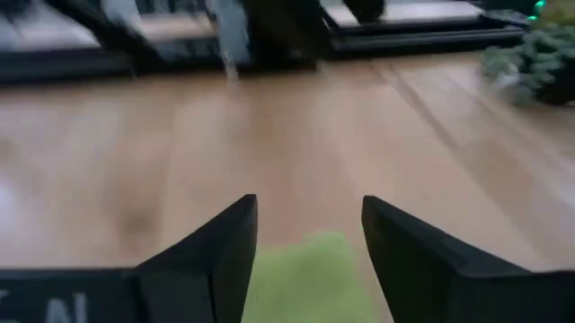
1. From where the camera stands, is the spot at pixel x=478, y=137 or the spot at pixel x=240, y=82 closer?
The spot at pixel x=478, y=137
2. camera to the spot at pixel x=427, y=191 distance pls
Roughly 219mm
3. Estimate how far from the lens the spot at pixel x=537, y=92 is.
Roughly 300mm
4. For this image, determine the depth of the spot at pixel x=148, y=180.
Roughly 221mm
